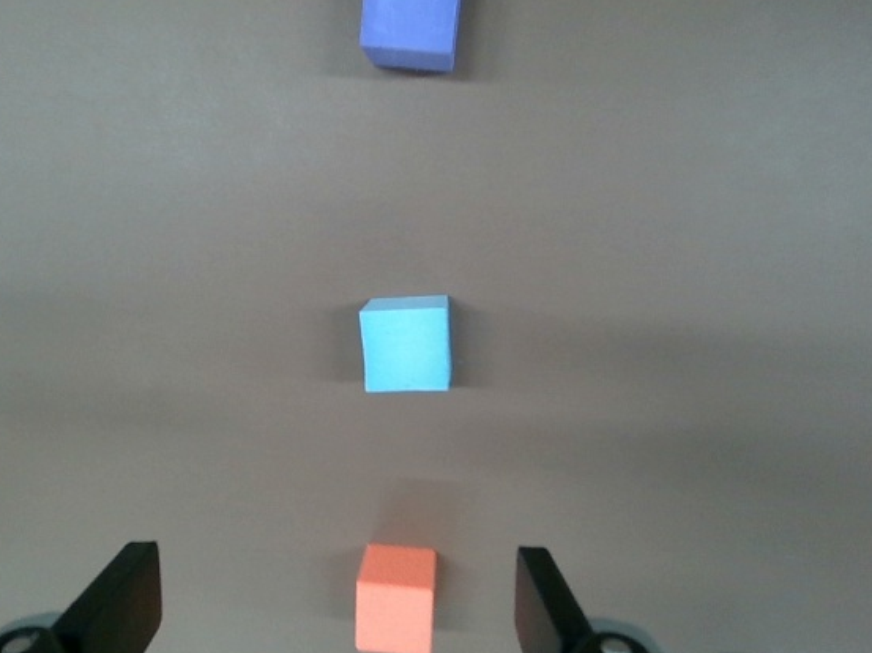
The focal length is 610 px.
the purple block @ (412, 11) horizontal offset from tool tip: Right 0.031 m
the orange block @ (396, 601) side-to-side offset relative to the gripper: Right 0.024 m
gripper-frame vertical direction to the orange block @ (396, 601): Down
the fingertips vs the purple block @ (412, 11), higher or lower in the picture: Lower
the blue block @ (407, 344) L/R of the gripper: Right
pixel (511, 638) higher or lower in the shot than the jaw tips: Lower
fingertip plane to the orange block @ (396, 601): 0.302 m
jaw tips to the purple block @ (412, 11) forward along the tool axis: 0.250 m
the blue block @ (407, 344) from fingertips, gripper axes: Right 0.030 m, up 0.024 m, forward 0.269 m
